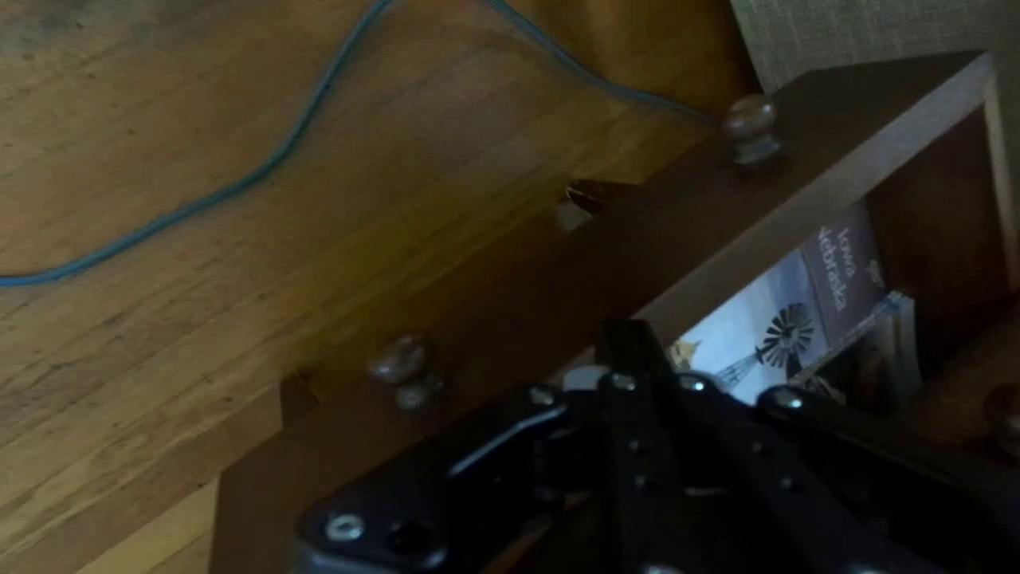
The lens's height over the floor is 27 in.
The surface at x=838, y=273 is 18 in above the floor.
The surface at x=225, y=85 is 0 in above the floor.
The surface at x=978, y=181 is 20 in above the floor.
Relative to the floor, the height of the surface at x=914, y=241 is 19 in.
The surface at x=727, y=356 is 19 in above the floor.
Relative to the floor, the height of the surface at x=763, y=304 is 19 in.
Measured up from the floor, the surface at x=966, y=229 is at 20 in.
